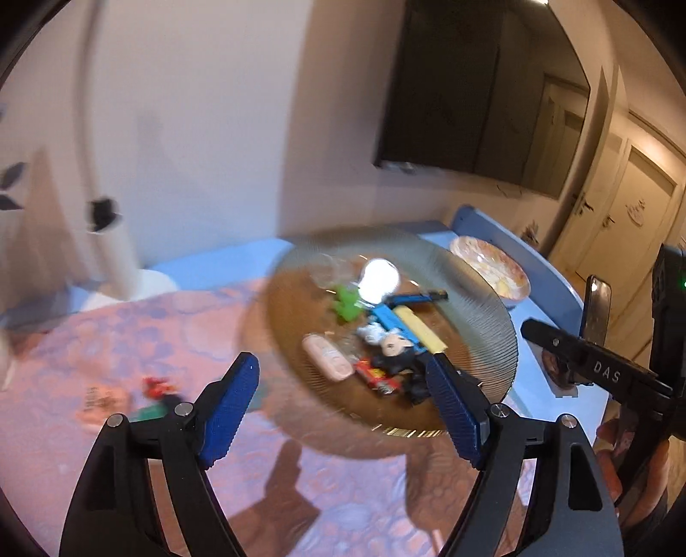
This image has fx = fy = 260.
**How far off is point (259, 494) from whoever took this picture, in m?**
Roughly 0.152 meters.

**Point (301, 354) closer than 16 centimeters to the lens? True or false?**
False

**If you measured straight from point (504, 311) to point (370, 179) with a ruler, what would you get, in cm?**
Roughly 31.7 centimeters.

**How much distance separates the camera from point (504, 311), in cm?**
I'd estimate 26.3 centimeters.

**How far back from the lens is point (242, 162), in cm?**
Its depth is about 31.7 centimeters.

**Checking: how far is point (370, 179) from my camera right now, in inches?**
Its depth is about 17.5 inches.

